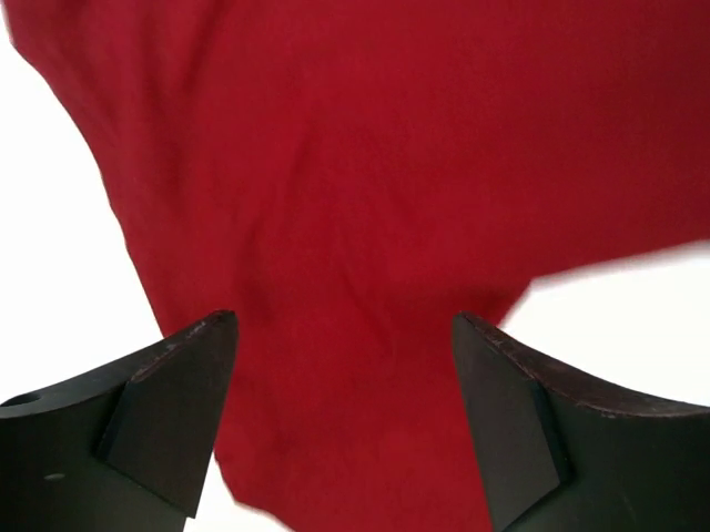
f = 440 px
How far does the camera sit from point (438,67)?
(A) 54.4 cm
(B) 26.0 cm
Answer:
(B) 26.0 cm
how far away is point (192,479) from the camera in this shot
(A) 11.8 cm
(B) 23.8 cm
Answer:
(A) 11.8 cm
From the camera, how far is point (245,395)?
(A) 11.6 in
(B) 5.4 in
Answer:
(A) 11.6 in
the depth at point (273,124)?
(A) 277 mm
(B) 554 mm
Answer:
(A) 277 mm
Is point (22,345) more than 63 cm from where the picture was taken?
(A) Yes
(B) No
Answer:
(B) No
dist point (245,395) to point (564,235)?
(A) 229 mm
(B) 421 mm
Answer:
(A) 229 mm
